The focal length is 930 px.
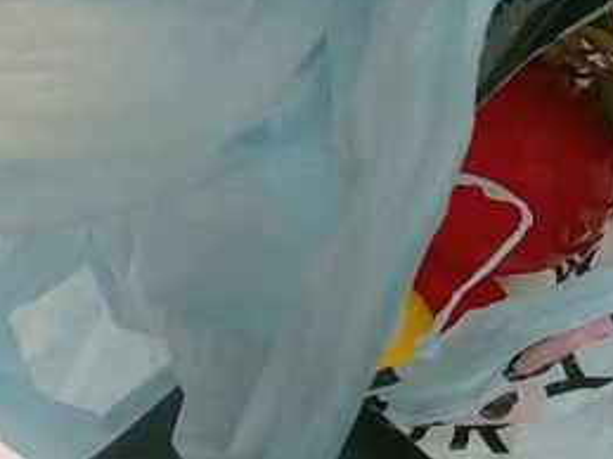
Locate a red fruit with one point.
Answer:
(528, 178)

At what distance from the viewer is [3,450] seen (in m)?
0.419

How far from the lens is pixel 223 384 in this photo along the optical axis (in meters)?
0.107

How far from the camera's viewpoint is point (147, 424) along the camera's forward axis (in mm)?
94

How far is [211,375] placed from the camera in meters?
0.110

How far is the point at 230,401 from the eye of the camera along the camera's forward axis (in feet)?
0.332
